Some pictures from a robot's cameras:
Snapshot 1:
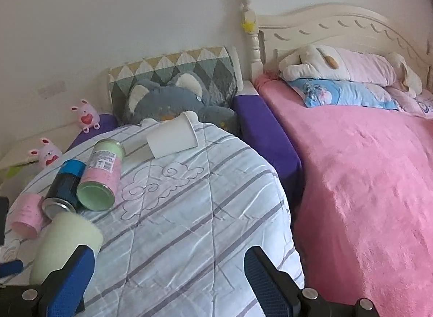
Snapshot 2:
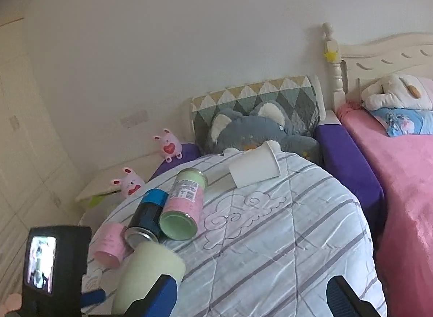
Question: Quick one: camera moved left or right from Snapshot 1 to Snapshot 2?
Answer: left

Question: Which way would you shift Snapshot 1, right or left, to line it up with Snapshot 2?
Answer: right

